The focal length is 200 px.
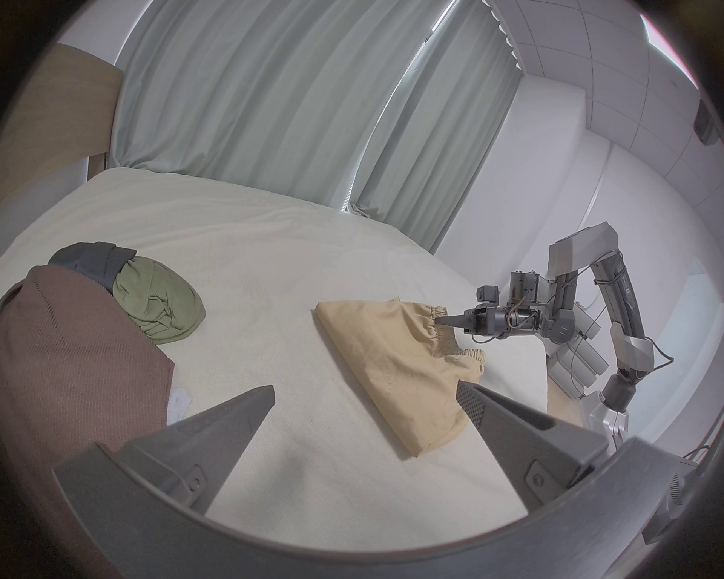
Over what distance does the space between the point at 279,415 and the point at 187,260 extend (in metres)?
0.30

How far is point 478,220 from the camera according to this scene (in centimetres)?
182.6

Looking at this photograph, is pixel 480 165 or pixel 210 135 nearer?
pixel 210 135

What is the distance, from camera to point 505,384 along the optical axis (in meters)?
0.37

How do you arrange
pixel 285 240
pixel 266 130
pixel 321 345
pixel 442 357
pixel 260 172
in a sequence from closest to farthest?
pixel 321 345 < pixel 442 357 < pixel 285 240 < pixel 266 130 < pixel 260 172

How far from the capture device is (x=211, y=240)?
13.48 inches

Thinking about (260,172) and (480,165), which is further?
(480,165)

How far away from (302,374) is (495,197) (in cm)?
232.2

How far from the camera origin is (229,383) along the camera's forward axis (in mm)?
168

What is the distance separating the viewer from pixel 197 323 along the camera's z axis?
19.2cm

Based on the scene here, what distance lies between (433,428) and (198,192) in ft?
3.00

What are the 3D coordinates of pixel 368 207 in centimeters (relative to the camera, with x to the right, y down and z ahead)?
(5.2, -62.9, 141.5)

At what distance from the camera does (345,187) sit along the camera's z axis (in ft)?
4.03

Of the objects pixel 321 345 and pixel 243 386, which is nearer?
pixel 243 386

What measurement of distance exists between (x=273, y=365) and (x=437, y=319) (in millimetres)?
284

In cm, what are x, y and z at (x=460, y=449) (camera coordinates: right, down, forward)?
(13.5, 22.0, 20.3)

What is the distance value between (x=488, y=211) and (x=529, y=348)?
1.66 meters

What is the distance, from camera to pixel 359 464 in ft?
0.51

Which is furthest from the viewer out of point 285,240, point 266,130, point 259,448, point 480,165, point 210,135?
point 480,165

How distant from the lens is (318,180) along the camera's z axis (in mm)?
1103

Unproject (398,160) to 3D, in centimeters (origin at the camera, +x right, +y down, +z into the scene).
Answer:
(26.8, -93.9, 124.5)

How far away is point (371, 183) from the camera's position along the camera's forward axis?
131.5cm

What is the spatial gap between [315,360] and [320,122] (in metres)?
1.21
